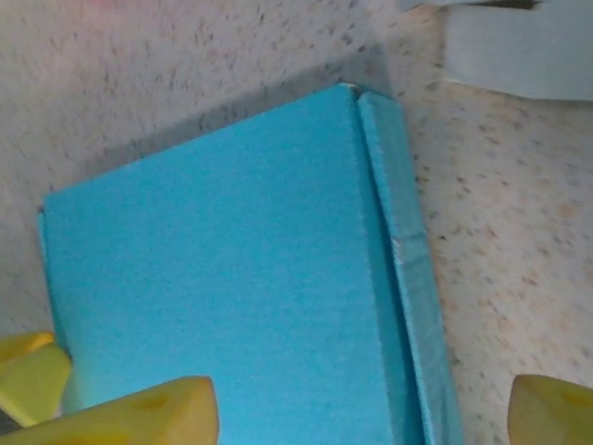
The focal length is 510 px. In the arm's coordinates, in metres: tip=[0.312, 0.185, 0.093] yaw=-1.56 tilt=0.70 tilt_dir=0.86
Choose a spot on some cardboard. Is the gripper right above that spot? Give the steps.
Cardboard: pixel (253, 256)
Where the gripper would land: (497, 315)
Error right in the picture ≈ -0.075 m
Error up in the picture ≈ 0.019 m
Picture right, in the arm's axes = (cos(yaw), sin(yaw)) = (cos(-1.56), sin(-1.56)) = (0.011, -1.000)
Picture up, in the arm's axes = (-sin(yaw), cos(yaw)) = (1.000, 0.011)
Move = error right × picture right + error up × picture up = -0.075 × (0.011, -1.000) + 0.019 × (1.000, 0.011) = (0.018, 0.075) m
Target = tip + move = (0.312, 0.185) + (0.018, 0.075) = (0.330, 0.260) m
Distance to move = √(0.018² + 0.075²) = 0.077 m
Lined up (within 0.02 m)? 0.077 ≥ 0.02, so no
